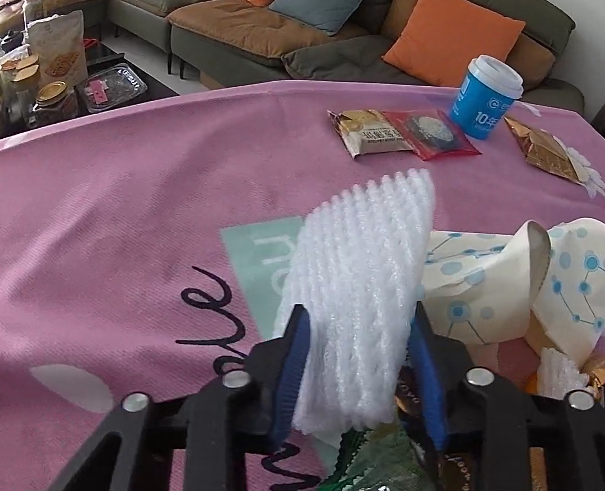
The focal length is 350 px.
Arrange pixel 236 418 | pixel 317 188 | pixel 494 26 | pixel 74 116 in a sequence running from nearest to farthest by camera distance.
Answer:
pixel 236 418 < pixel 317 188 < pixel 74 116 < pixel 494 26

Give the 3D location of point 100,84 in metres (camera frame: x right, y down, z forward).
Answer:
(-0.540, -0.397, 0.706)

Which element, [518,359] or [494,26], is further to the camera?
[494,26]

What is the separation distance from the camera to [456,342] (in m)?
0.090

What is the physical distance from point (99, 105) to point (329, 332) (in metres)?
0.813

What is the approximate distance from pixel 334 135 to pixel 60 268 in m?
0.194

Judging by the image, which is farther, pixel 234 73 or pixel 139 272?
pixel 234 73

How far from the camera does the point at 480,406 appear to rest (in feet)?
0.213

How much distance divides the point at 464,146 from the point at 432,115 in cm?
4.3

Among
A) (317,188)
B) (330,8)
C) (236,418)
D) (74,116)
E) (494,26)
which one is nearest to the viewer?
(236,418)

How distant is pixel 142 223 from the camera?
16.7cm

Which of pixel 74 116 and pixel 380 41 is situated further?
pixel 380 41

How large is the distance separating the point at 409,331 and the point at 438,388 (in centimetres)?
3.7

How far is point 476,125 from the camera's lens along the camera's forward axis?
27.4 cm

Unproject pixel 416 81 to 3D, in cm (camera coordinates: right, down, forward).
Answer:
(39.1, -58.5, 107.4)

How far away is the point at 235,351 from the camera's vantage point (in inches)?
5.65

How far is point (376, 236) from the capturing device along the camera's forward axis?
0.138 m

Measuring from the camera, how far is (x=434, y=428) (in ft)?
0.221

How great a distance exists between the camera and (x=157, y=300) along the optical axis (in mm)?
149

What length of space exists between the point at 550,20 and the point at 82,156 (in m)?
1.614

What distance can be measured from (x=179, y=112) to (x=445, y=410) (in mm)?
229

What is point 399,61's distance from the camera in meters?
1.077

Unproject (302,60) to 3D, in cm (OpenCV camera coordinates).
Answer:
(-1.5, -57.6, 96.7)
